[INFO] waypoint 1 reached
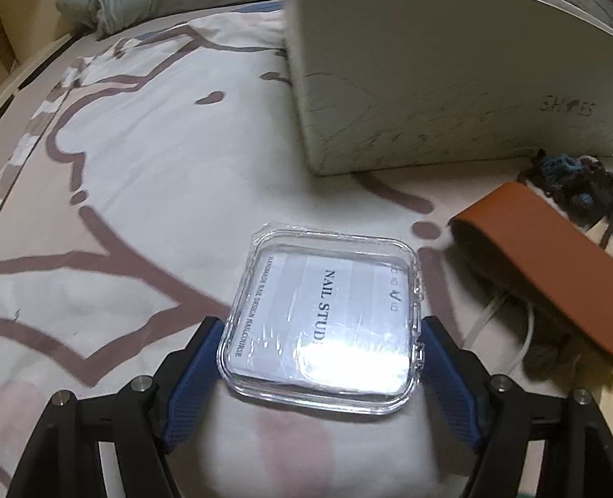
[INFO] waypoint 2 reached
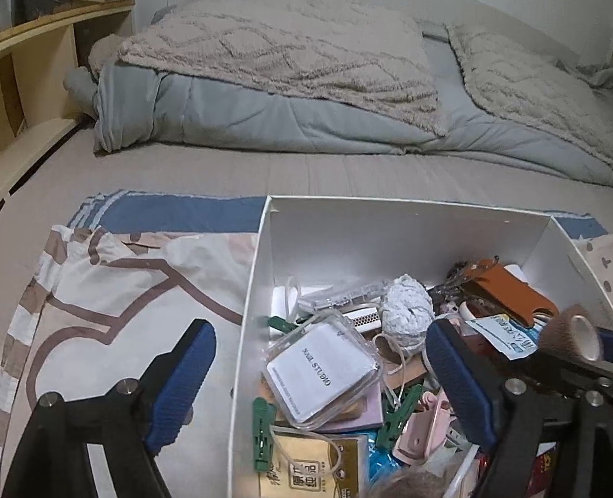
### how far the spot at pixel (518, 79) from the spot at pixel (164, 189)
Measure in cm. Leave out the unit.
86.9

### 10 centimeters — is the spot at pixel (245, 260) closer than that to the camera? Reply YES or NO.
NO

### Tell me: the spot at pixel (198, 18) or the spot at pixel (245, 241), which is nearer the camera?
spot at pixel (245, 241)

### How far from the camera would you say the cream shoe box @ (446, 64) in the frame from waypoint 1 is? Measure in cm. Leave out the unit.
11.5

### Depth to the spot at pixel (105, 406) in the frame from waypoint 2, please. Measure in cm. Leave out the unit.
6.3

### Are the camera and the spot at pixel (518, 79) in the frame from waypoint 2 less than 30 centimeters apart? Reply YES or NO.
NO

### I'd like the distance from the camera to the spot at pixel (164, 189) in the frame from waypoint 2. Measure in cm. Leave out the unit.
43.7

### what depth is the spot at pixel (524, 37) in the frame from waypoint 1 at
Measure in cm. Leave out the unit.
9.6

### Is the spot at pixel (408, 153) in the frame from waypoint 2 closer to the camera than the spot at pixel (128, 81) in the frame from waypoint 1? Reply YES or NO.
NO

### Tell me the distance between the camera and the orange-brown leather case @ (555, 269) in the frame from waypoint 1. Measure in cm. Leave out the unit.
9.3

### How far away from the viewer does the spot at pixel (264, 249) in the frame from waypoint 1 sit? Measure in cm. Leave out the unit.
13.6

